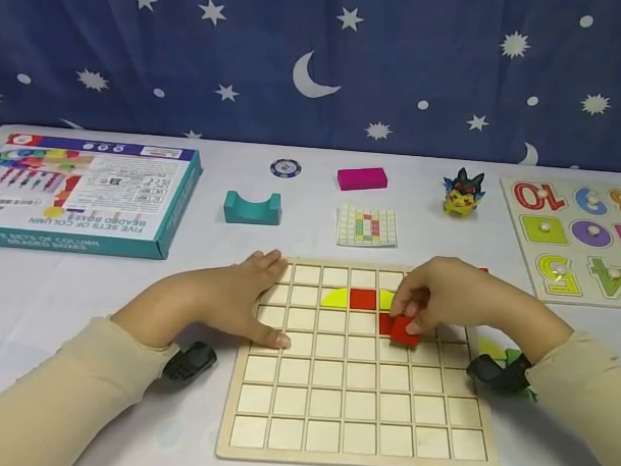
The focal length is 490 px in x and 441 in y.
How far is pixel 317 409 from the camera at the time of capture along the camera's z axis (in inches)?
15.92

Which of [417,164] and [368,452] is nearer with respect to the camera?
[368,452]

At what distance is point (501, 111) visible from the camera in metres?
0.61

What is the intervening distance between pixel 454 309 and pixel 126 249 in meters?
0.34

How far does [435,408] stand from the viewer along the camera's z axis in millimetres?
406

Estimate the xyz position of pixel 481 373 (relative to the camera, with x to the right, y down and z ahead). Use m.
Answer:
(0.141, 0.129, 0.393)

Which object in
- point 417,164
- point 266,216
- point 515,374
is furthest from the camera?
point 417,164

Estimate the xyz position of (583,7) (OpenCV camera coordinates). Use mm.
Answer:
(294, -270, 507)

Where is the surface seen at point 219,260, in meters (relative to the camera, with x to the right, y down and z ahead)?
(-0.095, 0.032, 0.524)

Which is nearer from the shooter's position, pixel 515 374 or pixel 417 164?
pixel 515 374

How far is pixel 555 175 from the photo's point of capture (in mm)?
661

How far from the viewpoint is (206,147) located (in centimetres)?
66.8

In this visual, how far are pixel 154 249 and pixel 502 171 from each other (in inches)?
18.48

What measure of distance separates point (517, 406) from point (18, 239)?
20.06 inches

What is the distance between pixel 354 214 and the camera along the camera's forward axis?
1.918ft

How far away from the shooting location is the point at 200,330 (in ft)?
1.42

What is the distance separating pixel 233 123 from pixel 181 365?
1.250ft

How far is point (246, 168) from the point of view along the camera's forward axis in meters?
0.64

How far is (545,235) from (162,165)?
46.1 centimetres

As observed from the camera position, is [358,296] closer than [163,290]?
No

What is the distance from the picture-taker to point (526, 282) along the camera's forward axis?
1.681 ft

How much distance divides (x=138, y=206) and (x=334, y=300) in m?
0.23

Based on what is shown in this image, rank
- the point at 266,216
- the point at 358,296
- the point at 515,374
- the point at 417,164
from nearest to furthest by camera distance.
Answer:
1. the point at 515,374
2. the point at 358,296
3. the point at 266,216
4. the point at 417,164
